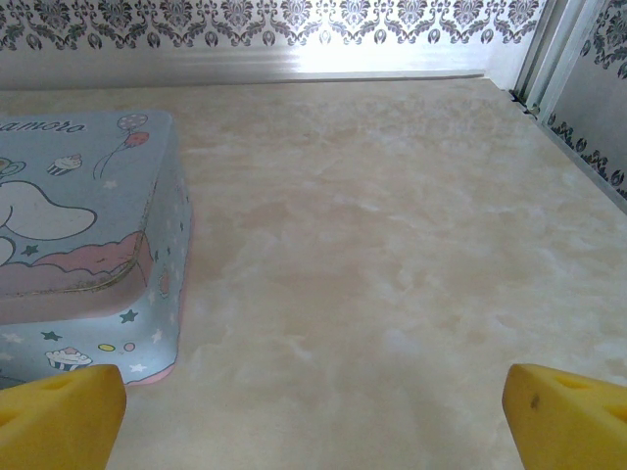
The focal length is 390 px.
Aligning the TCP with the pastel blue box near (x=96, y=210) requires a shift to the left.
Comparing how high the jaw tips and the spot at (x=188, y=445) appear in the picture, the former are higher.
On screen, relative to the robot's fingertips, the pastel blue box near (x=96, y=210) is higher.
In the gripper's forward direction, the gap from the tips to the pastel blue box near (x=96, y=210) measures 8 centimetres.
